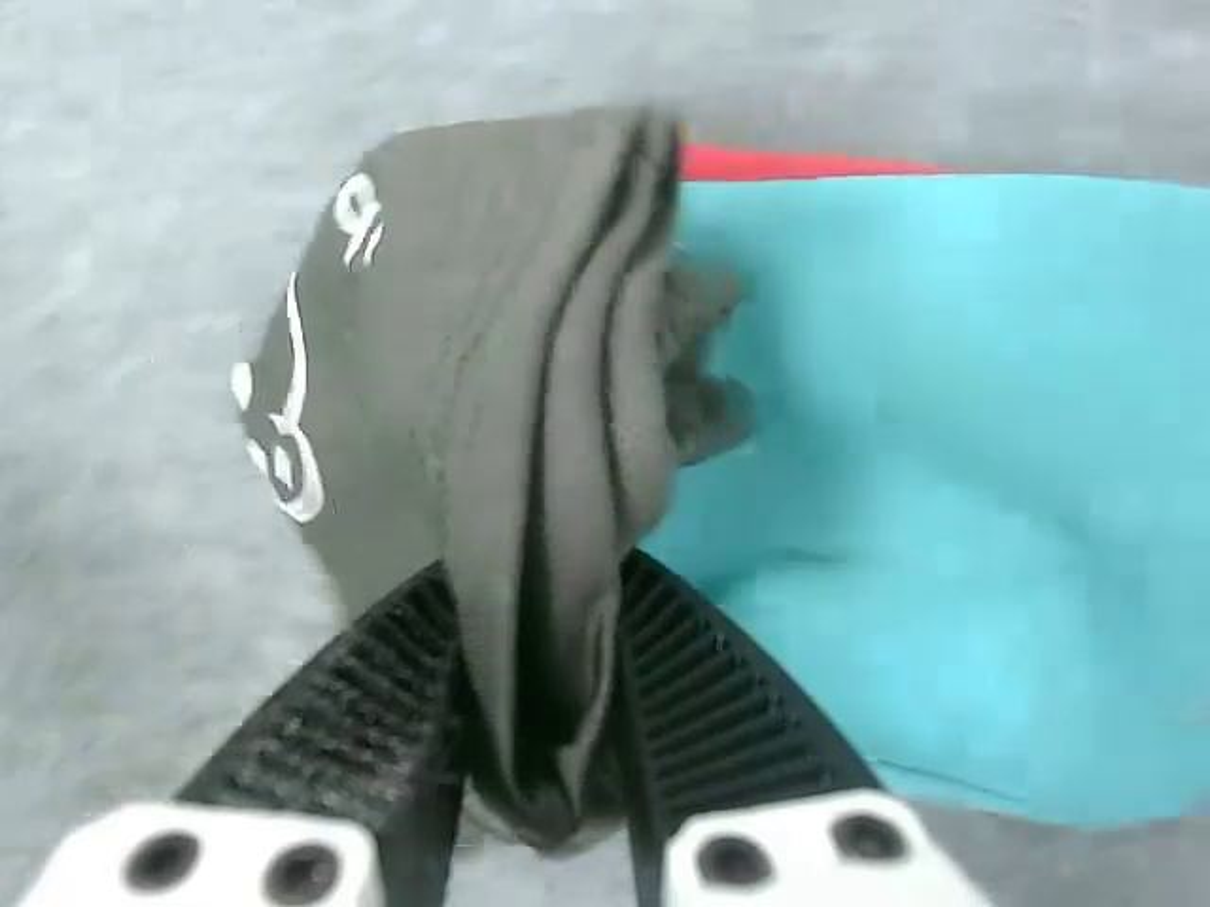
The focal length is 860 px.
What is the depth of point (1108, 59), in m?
0.252
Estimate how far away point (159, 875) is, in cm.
7.4
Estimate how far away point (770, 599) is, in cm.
20.7
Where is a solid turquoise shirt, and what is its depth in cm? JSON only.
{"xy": [946, 473], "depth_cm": 20.2}
